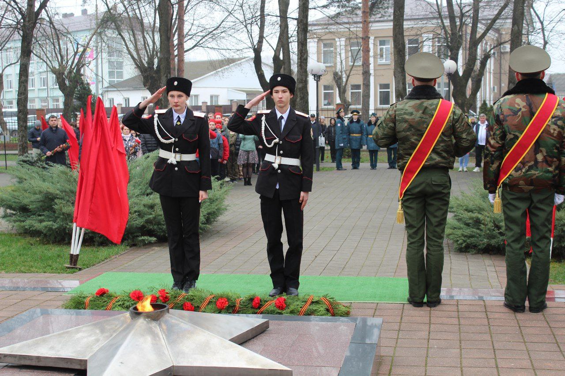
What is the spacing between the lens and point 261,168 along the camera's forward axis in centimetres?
568

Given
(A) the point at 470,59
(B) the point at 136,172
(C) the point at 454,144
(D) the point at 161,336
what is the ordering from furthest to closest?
(A) the point at 470,59 > (B) the point at 136,172 > (C) the point at 454,144 > (D) the point at 161,336

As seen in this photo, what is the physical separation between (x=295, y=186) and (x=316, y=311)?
128 centimetres

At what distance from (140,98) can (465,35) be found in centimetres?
3680

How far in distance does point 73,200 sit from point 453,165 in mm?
5897

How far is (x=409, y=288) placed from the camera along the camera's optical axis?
5.48 m

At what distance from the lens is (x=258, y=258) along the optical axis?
26.0 ft

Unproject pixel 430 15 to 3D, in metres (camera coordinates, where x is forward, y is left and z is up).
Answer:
(46.09, -10.66, 12.46)

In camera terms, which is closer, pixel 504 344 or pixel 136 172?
pixel 504 344

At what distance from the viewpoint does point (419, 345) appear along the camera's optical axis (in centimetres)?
451

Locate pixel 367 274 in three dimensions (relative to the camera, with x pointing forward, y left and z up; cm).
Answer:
(683, -91, -93)

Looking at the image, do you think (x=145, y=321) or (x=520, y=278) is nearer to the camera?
(x=145, y=321)

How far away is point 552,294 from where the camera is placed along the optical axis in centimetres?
573

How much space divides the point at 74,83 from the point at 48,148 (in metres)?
23.3

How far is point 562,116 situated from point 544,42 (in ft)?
101

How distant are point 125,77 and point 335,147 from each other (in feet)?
200

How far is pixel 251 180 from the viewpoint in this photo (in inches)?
758

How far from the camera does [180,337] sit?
3.66m

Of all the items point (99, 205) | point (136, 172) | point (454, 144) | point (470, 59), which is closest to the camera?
point (454, 144)

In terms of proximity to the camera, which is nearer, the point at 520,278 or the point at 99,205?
the point at 520,278

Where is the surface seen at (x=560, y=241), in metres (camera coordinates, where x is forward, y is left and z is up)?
(7.33, -3.19, -0.61)

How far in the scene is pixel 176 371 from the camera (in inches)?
134

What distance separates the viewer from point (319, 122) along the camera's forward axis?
2403 centimetres
